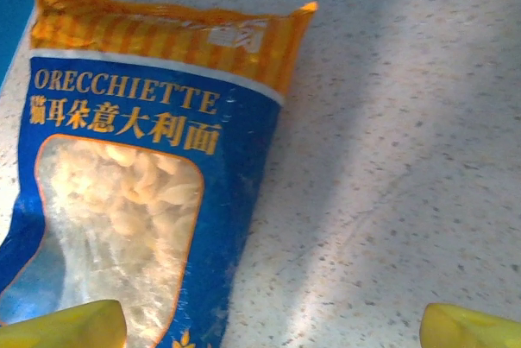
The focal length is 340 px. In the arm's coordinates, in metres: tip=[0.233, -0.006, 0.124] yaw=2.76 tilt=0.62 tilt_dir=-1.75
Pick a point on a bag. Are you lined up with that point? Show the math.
Bag: at (152, 109)
Going straight down, the gripper lands at: (299, 277)
Offset right in the image ≈ -0.069 m
Offset up in the image ≈ 0.090 m
Image right, in the arm's axes = (cos(yaw), sin(yaw)) = (cos(2.76), sin(2.76)) = (-0.928, 0.372)
Image up, in the arm's axes = (-sin(yaw), cos(yaw)) = (-0.372, -0.928)
Move = offset right × image right + offset up × image up = -0.069 × (-0.928, 0.372) + 0.090 × (-0.372, -0.928) = (0.031, -0.109) m
New position = tip + move = (0.233, -0.006) + (0.031, -0.109) = (0.264, -0.115) m
Length of the move = √(0.031² + (-0.109)²) = 0.113 m
Lined up (within 0.02 m)? 0.113 ≥ 0.02, so no
